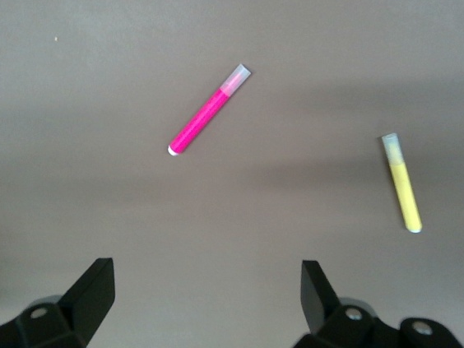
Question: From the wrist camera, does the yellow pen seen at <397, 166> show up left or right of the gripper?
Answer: Right.

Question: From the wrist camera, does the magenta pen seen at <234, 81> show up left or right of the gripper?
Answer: Right.

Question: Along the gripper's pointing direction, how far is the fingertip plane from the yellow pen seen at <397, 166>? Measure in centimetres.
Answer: Roughly 20.9 cm.

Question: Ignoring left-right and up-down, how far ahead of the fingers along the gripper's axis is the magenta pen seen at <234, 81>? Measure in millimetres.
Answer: Roughly 203 mm.

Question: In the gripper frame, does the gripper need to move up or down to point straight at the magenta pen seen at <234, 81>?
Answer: Up.

